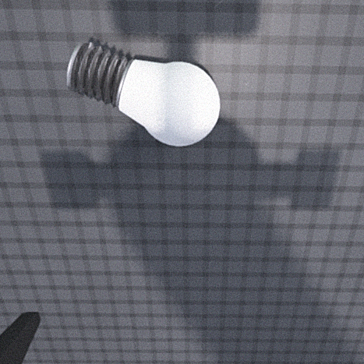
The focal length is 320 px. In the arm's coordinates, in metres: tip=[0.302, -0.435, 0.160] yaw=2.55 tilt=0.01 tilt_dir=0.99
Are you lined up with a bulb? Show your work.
Bulb: at (148, 92)
Spot straight below the gripper: (206, 171)
Gap right in the picture ~ -0.027 m
Gap up in the picture ~ 0.056 m
Picture right, in the arm's axes = (cos(yaw), sin(yaw)) = (cos(2.55), sin(2.55)) = (-0.830, 0.558)
Picture up, in the arm's axes = (-sin(yaw), cos(yaw)) = (-0.558, -0.830)
Move = gap right * picture right + gap up * picture up = -0.027 * (-0.830, 0.558) + 0.056 * (-0.558, -0.830) = (-0.009, -0.062) m
Goal = tip + move = (0.302, -0.435) + (-0.009, -0.062) = (0.293, -0.497) m
Length of the move = sqrt((-0.009)**2 + (-0.062)**2) = 0.063 m
Lined up (within 0.02 m)? 0.063 >= 0.02, so no
